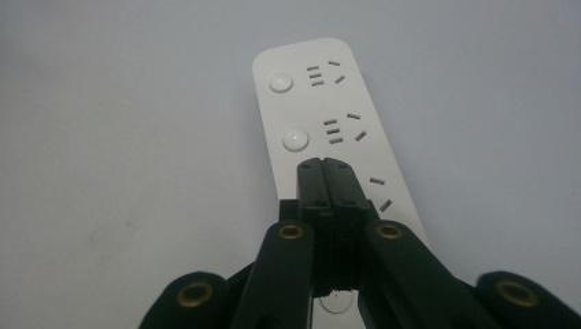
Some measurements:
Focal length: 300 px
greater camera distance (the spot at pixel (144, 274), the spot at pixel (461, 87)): spot at pixel (461, 87)
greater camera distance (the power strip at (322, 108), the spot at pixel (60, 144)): spot at pixel (60, 144)
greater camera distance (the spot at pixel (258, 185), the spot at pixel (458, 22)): spot at pixel (458, 22)
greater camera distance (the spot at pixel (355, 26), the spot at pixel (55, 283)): spot at pixel (355, 26)
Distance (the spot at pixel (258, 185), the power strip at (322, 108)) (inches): 2.5
